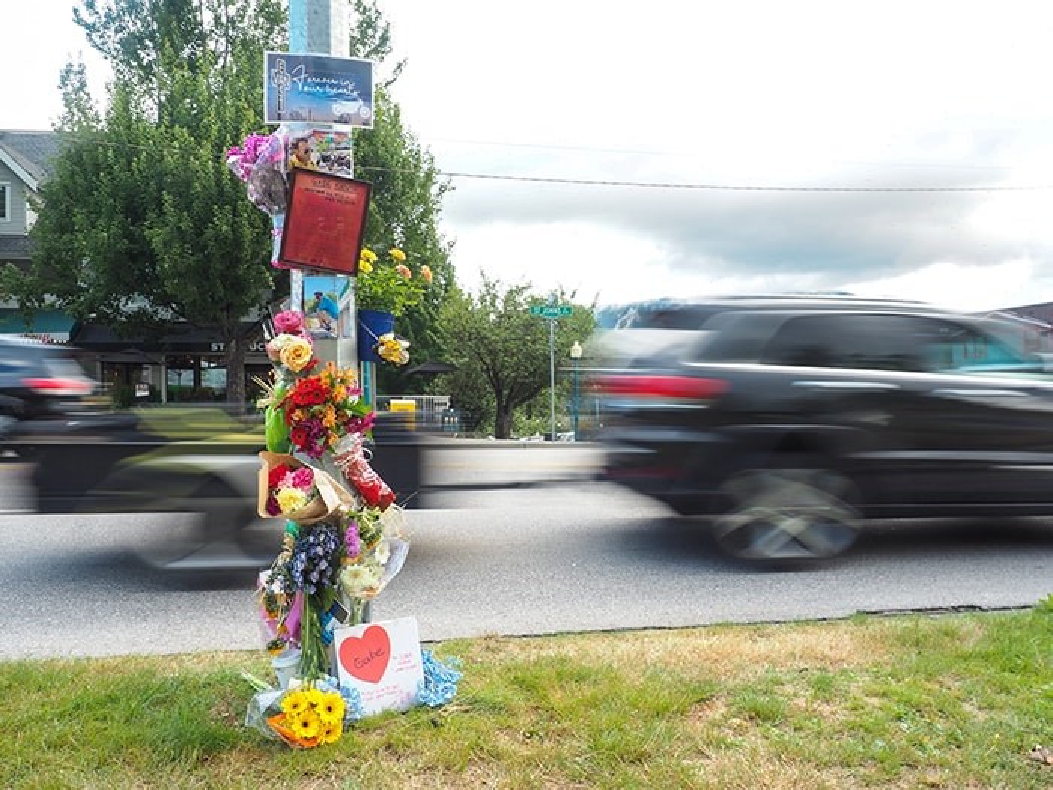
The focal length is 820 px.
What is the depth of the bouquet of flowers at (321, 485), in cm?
288.5
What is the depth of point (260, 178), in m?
3.32
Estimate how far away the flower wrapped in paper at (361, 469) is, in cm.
310.5
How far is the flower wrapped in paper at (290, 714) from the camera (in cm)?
282.4
